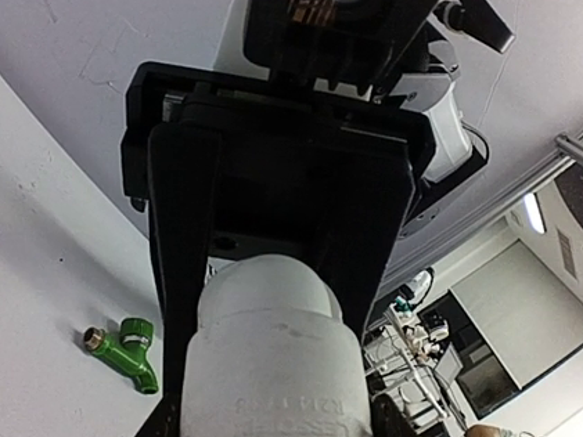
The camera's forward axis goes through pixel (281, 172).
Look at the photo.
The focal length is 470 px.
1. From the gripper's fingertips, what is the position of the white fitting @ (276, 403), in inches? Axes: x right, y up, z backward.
(0.0, 0.6, 0.9)
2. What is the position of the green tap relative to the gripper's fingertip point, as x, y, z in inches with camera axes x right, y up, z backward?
(-6.7, -5.4, -14.3)
